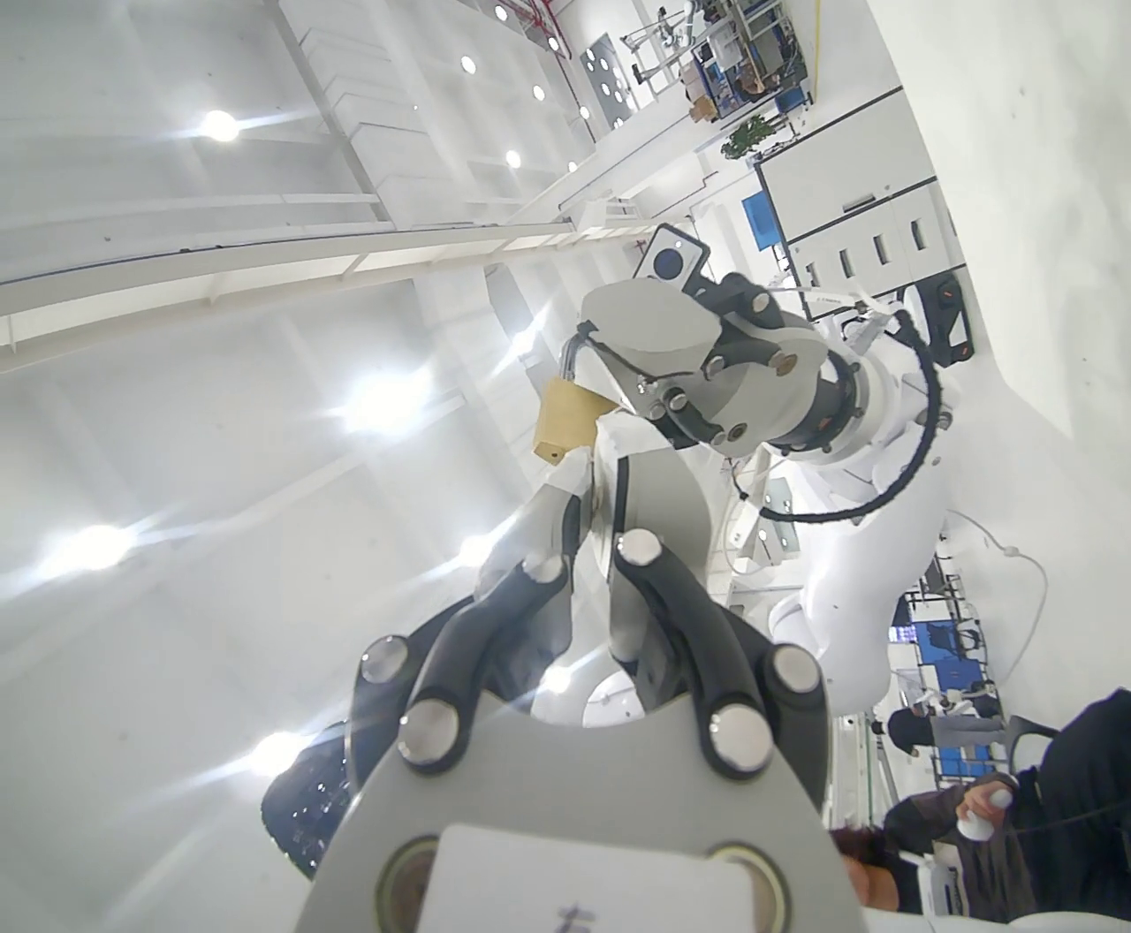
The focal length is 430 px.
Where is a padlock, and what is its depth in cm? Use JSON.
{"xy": [572, 421], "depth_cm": 16.8}
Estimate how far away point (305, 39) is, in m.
3.335
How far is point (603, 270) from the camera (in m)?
5.906
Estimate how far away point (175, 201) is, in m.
2.547
